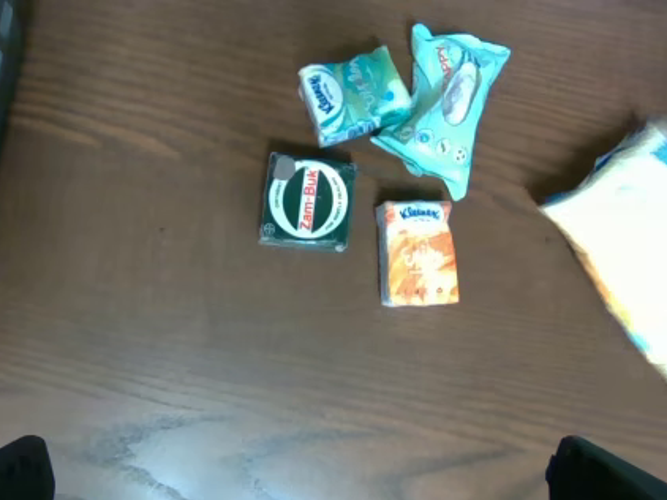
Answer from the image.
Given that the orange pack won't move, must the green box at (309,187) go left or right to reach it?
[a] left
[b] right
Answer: b
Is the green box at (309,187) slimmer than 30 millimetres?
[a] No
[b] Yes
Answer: a
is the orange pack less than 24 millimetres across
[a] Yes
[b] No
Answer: b
